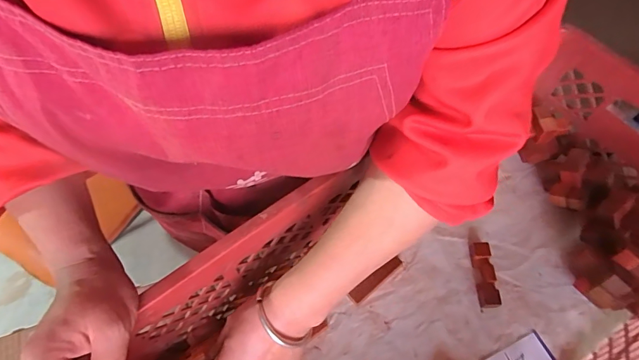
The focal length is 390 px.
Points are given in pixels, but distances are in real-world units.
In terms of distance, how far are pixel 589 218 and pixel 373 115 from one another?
1.355 feet

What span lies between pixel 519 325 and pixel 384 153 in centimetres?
32.6

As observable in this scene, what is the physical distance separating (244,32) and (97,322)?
25.3 centimetres

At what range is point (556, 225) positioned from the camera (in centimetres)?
52.5

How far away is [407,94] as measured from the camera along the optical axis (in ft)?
0.788

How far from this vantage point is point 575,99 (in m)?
0.515

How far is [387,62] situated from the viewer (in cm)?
21.1

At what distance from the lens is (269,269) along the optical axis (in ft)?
1.561

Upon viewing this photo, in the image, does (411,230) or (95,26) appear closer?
(95,26)

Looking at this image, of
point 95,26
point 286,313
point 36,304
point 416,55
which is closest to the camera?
point 95,26

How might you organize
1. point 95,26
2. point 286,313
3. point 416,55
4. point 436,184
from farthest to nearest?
point 286,313 > point 436,184 > point 416,55 > point 95,26

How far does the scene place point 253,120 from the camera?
21.3 centimetres

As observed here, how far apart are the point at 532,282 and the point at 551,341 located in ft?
0.241

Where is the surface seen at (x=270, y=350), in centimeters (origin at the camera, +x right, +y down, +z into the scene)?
(-4.6, 15.9, 36.8)

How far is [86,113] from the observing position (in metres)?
0.226

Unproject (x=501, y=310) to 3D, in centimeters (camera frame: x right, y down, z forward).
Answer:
(23.0, 16.4, 48.6)

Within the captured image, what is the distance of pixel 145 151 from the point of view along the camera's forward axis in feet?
0.827

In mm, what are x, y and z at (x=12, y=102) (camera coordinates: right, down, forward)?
(-172, -43, 229)

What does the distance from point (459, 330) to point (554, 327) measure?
4.57 inches

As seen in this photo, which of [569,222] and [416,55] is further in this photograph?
[569,222]

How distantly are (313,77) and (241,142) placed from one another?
5.6cm

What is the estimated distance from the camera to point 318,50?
7.62 inches

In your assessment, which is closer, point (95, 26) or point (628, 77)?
point (95, 26)
